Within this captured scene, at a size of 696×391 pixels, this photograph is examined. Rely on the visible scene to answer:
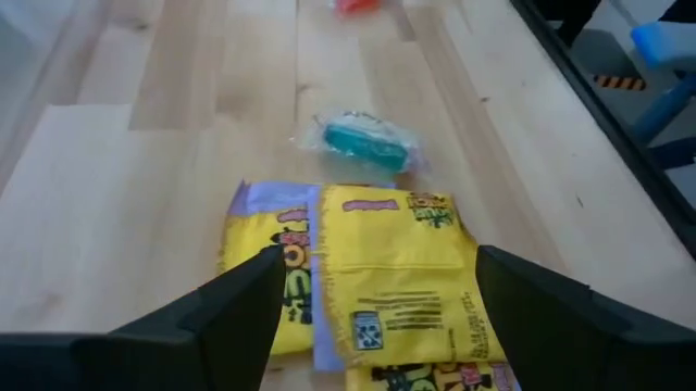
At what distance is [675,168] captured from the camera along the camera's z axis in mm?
201

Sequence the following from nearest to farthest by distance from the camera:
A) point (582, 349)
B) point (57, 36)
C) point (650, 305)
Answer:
point (582, 349)
point (650, 305)
point (57, 36)

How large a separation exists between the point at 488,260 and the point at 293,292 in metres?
0.070

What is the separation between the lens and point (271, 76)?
216mm

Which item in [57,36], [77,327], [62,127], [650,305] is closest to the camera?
[77,327]

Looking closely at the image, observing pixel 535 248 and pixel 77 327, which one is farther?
pixel 535 248

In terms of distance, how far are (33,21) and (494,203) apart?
0.303 m

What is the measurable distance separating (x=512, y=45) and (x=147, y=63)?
0.832 feet

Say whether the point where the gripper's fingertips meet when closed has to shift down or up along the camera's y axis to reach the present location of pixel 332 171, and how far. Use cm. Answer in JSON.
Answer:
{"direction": "up", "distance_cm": 3.3}

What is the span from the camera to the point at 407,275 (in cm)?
13.2

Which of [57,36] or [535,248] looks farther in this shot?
[57,36]

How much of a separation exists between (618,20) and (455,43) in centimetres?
233.3

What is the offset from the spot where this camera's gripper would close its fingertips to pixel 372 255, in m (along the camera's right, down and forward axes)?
(-0.002, 0.003, 0.025)

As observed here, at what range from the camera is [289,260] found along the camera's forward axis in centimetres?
13.7

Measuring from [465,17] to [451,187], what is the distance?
0.575ft

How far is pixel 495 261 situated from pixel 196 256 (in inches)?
4.62

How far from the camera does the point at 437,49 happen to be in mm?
250

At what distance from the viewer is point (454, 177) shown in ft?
0.608

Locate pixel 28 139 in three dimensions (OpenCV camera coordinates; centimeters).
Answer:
(-16.0, -2.9, 17.3)

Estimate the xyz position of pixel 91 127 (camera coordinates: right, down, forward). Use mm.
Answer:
(-134, -37, 181)

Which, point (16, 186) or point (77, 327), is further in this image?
point (16, 186)

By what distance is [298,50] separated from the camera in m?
0.234

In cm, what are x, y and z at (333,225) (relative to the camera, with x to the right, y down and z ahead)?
(-0.7, 1.1, 14.4)

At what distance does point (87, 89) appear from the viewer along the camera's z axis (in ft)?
0.642

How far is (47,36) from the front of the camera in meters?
0.217

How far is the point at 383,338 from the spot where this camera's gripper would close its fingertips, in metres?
0.028

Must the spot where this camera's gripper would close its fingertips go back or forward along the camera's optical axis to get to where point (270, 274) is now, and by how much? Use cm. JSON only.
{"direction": "back", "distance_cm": 2.1}
